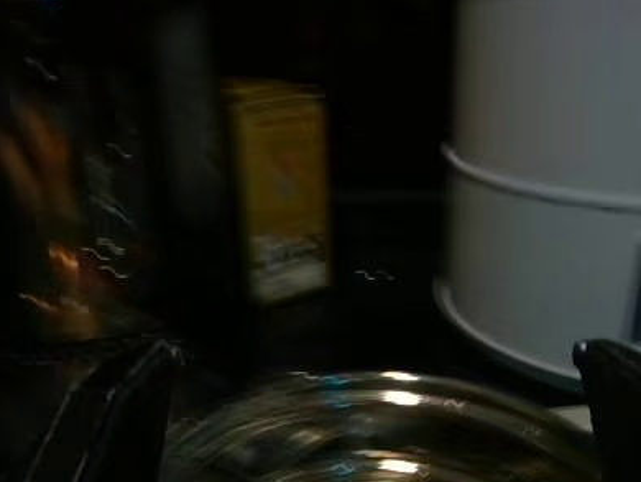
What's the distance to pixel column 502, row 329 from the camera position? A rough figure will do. around 37 cm
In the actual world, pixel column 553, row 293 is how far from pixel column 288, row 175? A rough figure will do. around 20 cm
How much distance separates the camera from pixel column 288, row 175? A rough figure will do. around 45 cm
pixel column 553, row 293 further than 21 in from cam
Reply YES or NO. NO
